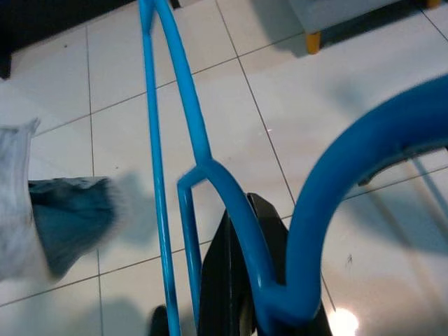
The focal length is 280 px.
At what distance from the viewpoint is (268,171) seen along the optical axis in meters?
0.848

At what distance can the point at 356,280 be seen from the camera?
2.245 ft

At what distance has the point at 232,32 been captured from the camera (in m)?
1.117

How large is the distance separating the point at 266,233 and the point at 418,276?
79.4cm

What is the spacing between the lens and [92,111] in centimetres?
112.5

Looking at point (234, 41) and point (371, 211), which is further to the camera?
point (234, 41)

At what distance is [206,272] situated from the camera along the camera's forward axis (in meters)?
0.072

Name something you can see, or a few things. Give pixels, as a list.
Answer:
- blue hanger [199,138]

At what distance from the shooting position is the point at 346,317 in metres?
0.660

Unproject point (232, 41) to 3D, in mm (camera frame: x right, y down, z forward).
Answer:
(30, -477, 1101)

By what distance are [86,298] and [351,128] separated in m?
0.973

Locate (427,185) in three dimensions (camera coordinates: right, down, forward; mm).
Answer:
(527, 54, 731)

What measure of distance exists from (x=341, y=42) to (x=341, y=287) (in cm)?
78.9

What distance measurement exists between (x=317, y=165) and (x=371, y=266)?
0.761 m

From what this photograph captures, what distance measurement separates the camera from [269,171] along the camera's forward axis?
33.33 inches

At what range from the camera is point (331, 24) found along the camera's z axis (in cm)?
81.3

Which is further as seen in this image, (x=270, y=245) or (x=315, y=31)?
(x=315, y=31)

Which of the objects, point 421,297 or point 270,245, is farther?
point 421,297
